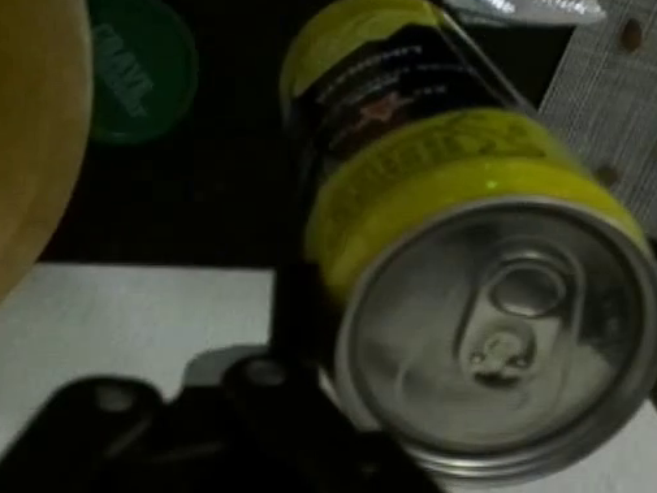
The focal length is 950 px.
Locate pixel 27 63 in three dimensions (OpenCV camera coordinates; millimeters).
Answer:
(-117, -71, 366)

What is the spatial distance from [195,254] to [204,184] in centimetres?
4.6

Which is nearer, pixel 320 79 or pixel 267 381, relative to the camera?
pixel 267 381

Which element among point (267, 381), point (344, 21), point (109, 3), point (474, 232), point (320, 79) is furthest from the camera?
point (109, 3)

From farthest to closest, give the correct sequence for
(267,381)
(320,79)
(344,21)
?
1. (344,21)
2. (320,79)
3. (267,381)

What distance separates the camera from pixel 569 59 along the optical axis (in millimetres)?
529

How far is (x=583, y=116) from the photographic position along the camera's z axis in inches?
21.58

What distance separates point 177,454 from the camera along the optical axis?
11.4 centimetres

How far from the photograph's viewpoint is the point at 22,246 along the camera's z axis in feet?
1.232

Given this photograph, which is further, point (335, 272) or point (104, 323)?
point (104, 323)

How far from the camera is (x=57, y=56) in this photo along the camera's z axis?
1.117 ft

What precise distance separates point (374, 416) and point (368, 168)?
42 mm

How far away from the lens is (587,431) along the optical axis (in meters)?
0.160

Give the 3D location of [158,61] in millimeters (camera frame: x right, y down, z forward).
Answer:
(-90, -97, 497)

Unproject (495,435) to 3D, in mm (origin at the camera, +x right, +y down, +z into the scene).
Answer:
(27, 31, 159)

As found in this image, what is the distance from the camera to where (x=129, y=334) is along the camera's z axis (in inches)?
19.69

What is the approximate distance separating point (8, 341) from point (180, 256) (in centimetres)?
11.7

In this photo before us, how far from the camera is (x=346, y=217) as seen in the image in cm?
15.8

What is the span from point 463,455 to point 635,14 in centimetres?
42.2

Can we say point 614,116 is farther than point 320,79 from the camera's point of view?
Yes

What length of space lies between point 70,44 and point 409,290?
23.0 cm

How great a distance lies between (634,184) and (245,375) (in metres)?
0.495

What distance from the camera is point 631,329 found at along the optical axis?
15.4 cm
